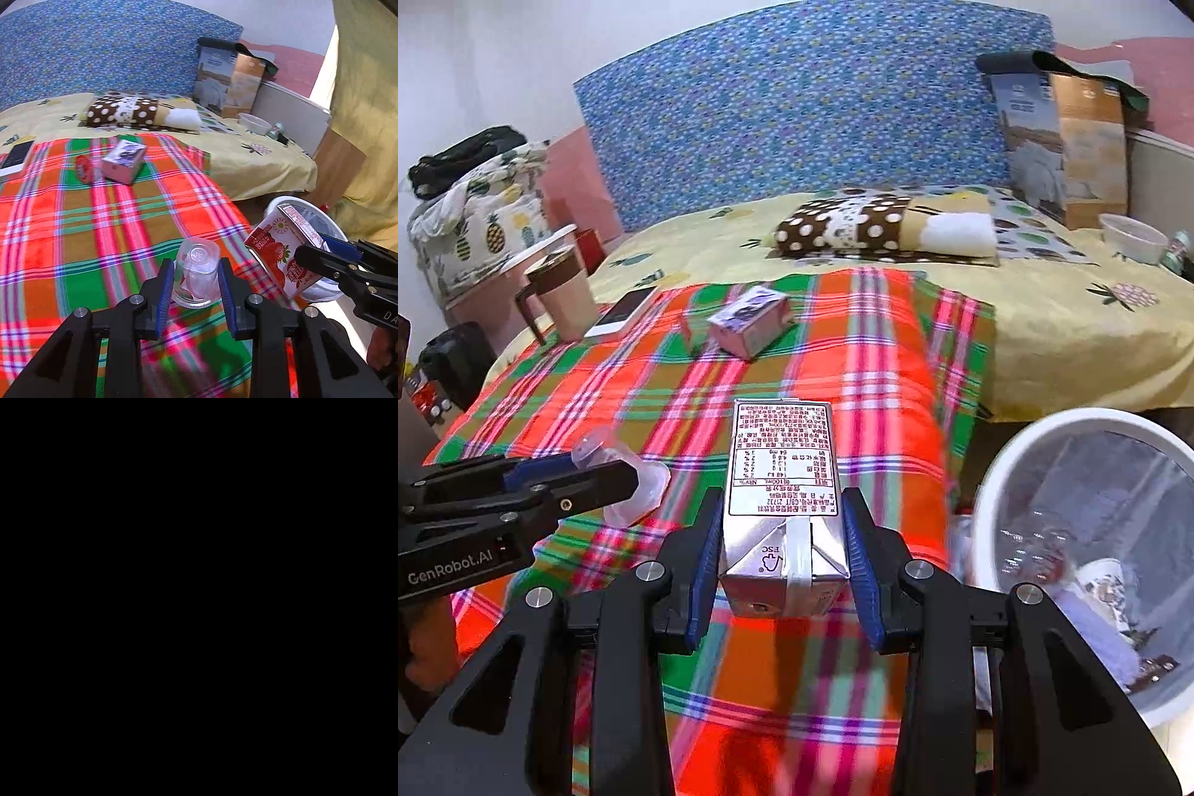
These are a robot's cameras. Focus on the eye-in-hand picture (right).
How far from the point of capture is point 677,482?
0.837 feet

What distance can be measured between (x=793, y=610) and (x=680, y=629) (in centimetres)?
5.6

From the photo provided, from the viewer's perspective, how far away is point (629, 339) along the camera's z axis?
443 mm

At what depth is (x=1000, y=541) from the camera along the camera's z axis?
0.200 meters

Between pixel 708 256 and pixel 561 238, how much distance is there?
24.74 inches

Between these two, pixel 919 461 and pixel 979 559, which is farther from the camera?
pixel 919 461

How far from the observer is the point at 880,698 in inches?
5.11

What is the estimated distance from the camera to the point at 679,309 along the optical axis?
1.546 feet

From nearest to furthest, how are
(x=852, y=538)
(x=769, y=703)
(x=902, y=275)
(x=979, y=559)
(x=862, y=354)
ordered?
(x=852, y=538), (x=769, y=703), (x=979, y=559), (x=862, y=354), (x=902, y=275)

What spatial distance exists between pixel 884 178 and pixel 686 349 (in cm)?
120.6

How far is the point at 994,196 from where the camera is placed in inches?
41.60

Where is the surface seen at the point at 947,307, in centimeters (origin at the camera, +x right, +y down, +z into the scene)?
(21.4, -12.8, 49.2)

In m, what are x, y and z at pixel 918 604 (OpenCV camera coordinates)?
(0.027, 0.044, 0.069)

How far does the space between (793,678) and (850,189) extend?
1437mm

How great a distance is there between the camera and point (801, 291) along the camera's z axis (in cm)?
43.3

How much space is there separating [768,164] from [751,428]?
1.416m

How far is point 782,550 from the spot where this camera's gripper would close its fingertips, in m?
0.031

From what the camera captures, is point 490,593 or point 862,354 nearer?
point 490,593

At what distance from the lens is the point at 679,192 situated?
51.98 inches

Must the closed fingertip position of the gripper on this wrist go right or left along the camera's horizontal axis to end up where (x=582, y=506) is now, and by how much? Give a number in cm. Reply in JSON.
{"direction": "left", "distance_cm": 8.4}

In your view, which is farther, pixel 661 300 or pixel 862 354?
pixel 661 300

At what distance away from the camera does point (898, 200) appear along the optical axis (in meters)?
0.731

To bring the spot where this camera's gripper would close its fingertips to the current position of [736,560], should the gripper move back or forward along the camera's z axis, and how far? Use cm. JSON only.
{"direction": "back", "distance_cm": 3.3}

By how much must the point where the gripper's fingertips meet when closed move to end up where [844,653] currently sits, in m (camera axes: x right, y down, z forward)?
(0.030, 0.083, 0.022)

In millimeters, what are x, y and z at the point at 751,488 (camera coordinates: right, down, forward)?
(-13, 27, 111)

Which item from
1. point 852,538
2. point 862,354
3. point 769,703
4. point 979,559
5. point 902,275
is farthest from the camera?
point 902,275

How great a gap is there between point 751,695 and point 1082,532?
0.314m
